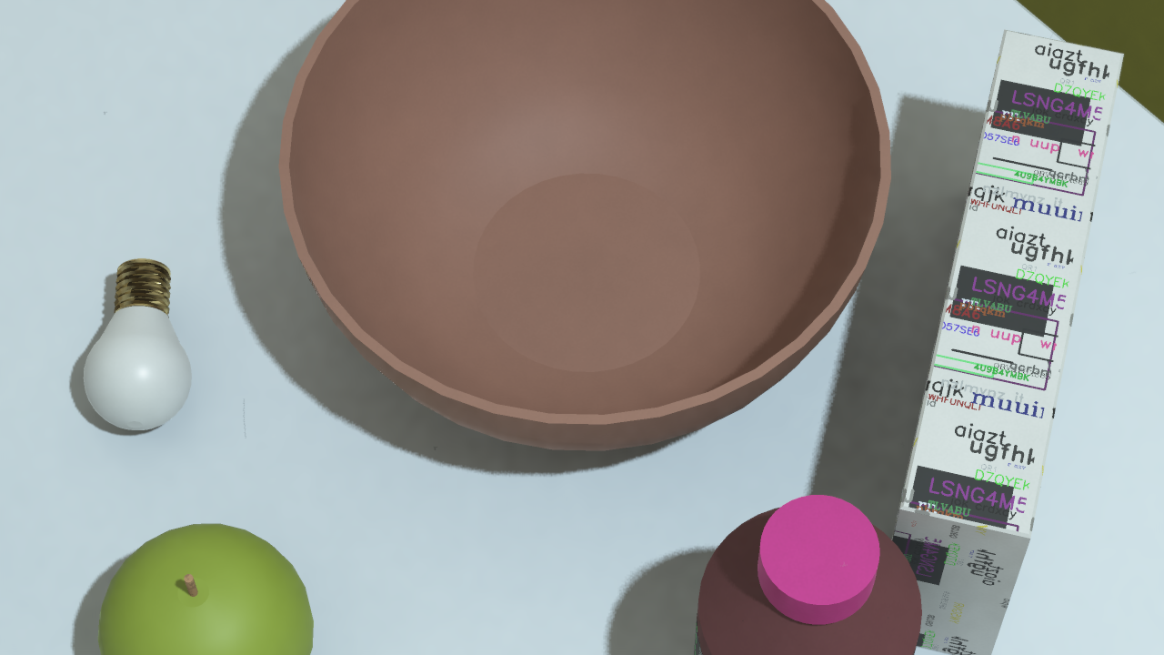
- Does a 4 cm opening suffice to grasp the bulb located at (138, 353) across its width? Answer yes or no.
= Yes
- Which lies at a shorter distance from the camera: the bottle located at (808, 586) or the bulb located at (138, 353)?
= bottle
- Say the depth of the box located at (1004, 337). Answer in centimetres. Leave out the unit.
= 75.3
